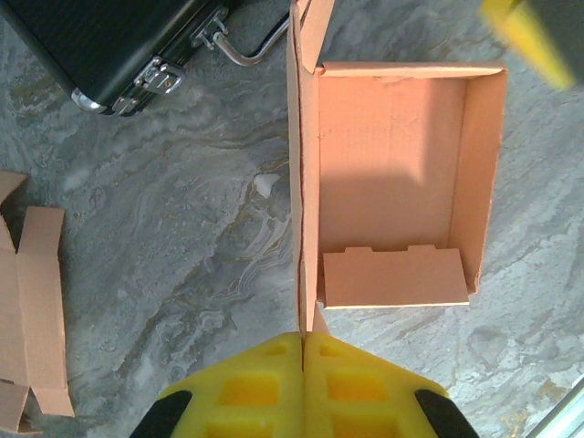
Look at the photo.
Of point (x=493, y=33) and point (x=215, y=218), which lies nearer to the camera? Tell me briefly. Point (x=493, y=33).
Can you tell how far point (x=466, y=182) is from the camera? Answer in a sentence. Point (x=466, y=182) sits about 24.4 centimeters away.
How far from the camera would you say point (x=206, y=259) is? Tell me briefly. 31.5 centimeters.
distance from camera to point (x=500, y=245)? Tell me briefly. 26.7 centimeters from the camera.
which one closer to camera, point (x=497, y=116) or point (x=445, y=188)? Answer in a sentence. The closer one is point (x=497, y=116).
